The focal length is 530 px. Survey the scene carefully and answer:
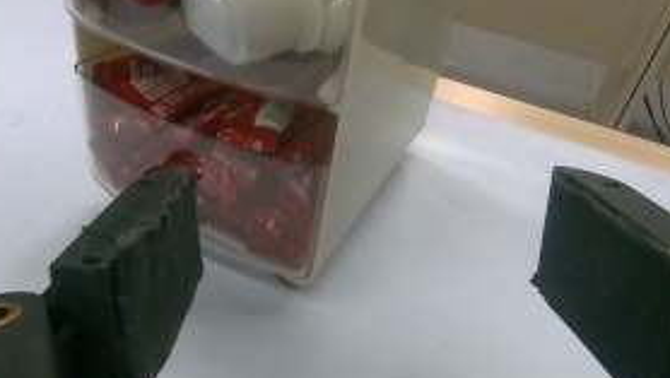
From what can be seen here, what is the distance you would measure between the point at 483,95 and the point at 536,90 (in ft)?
4.860

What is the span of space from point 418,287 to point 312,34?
5.45 inches

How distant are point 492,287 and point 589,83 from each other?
1.613 metres

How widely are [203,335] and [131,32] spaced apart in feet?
0.404

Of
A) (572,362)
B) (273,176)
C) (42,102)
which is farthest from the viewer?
(42,102)

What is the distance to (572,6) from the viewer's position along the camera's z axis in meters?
1.443

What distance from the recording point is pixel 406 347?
228mm

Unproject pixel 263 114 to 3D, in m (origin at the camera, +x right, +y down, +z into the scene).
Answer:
(-0.029, -0.030, 0.209)

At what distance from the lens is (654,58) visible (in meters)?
1.418

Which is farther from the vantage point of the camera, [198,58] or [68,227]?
[68,227]

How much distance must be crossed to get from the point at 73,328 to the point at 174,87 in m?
0.183

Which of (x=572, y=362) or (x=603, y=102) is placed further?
(x=603, y=102)

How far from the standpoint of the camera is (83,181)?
0.915 ft

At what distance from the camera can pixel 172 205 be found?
83 mm

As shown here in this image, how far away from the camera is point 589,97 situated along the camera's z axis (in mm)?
1707

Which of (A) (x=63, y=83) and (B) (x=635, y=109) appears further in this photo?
(B) (x=635, y=109)

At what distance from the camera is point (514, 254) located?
28.6 cm

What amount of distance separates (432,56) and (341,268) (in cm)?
12.0

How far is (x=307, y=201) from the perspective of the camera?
19.6 cm

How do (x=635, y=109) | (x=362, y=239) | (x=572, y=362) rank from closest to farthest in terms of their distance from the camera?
(x=572, y=362), (x=362, y=239), (x=635, y=109)

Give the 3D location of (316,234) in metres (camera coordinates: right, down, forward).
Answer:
(-0.007, 0.018, 0.207)

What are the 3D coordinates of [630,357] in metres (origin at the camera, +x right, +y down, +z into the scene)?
(0.042, 0.024, 0.077)

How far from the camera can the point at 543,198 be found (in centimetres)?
32.9
